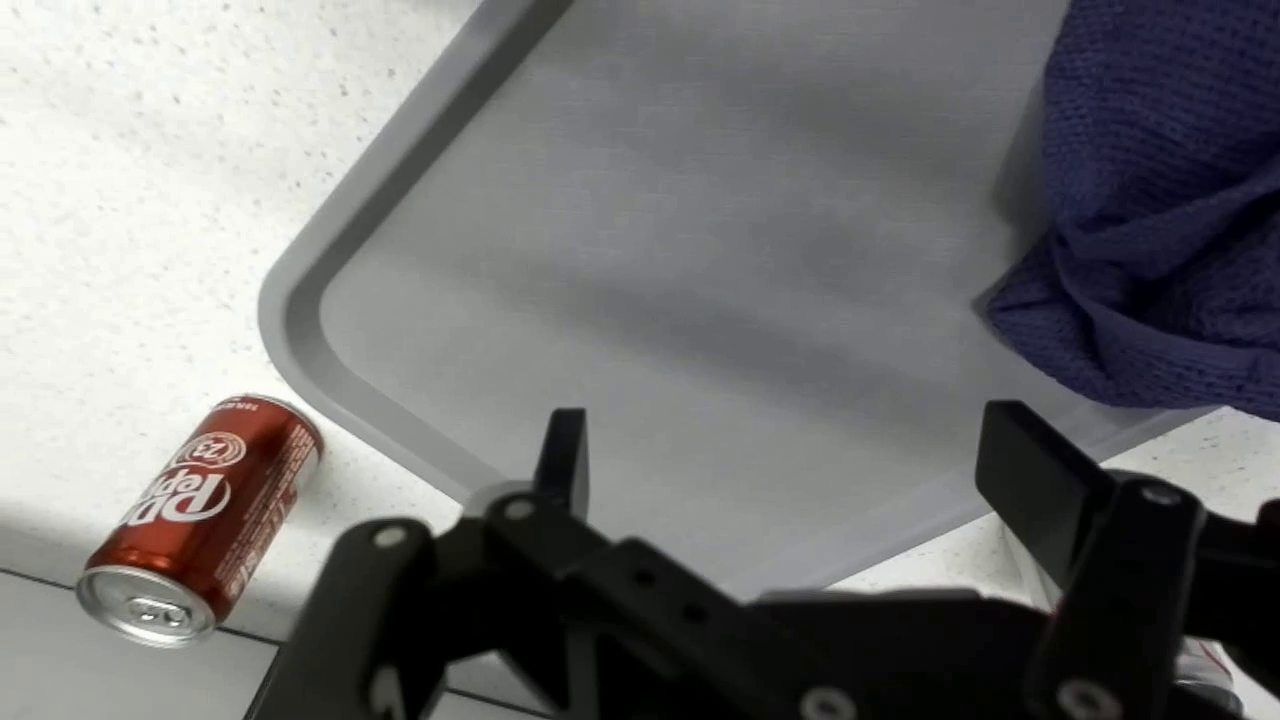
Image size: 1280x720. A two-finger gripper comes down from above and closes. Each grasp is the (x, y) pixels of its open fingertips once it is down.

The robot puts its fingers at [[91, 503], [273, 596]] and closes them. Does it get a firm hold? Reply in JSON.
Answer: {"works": true}

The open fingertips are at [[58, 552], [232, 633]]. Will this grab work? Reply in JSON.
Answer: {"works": false, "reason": "misses"}

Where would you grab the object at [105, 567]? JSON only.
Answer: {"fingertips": [[96, 506], [273, 591]]}

